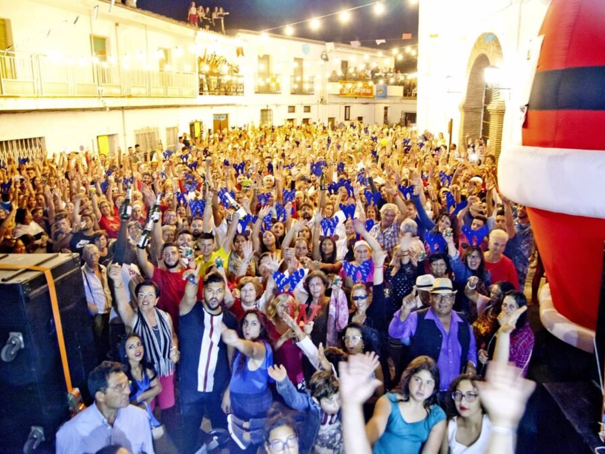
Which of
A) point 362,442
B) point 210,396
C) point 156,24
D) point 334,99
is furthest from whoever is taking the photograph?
point 334,99

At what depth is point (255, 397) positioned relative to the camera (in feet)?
10.8

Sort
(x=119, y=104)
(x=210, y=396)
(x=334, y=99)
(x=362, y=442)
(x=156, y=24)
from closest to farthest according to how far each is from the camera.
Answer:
(x=362, y=442), (x=210, y=396), (x=119, y=104), (x=156, y=24), (x=334, y=99)

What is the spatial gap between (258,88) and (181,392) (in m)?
28.3

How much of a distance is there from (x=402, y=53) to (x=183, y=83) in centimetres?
2315

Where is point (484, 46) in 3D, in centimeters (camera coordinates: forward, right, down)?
(1189, 424, -419)

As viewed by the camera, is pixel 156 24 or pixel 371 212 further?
pixel 156 24

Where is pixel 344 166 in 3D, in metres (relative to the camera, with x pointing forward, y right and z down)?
(10.27, 0.85, -1.22)

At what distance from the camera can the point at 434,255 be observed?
4.25m

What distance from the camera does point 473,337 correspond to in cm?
357

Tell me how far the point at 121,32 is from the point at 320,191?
14.3 m

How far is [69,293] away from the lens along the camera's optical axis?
2.63 metres

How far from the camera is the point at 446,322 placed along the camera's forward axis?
11.8 ft

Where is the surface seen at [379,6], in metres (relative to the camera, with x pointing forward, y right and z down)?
(15.86, 2.38, -6.83)

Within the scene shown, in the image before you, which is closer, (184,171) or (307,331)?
(307,331)

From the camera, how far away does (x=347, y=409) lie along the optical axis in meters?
2.35

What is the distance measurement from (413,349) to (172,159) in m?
7.70

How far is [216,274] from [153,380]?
814 millimetres

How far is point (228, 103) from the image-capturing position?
84.2 feet

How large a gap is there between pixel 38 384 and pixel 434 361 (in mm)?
2063

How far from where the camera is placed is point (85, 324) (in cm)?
279

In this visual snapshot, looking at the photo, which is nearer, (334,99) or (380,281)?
(380,281)

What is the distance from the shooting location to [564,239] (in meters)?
4.18
